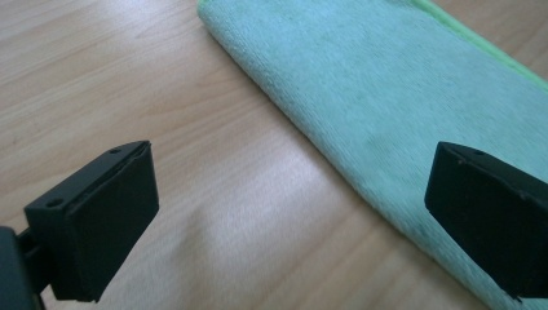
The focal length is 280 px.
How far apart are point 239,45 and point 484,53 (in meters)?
0.149

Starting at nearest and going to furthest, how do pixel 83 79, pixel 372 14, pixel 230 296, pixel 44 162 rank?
1. pixel 230 296
2. pixel 44 162
3. pixel 83 79
4. pixel 372 14

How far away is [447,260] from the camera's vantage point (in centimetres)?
11.1

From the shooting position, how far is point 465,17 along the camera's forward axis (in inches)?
7.33

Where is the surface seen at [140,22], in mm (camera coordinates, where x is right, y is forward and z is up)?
(-85, 177, 84)

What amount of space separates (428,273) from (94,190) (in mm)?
123

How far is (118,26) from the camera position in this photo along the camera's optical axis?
175 millimetres

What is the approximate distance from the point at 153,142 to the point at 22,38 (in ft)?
0.380

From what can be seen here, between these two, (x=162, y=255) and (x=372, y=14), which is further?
(x=372, y=14)

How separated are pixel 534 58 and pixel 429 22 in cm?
6.5

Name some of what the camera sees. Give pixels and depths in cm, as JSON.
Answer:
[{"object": "cloth", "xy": [388, 97], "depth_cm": 15.1}]

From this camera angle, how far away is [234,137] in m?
0.141

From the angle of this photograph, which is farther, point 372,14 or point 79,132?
point 372,14

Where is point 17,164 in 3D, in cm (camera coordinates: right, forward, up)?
(-12.2, 13.3, -0.4)

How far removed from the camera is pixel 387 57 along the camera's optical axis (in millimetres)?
164

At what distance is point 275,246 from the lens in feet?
0.389

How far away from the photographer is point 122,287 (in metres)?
0.110

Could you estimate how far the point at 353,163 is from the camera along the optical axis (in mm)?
132
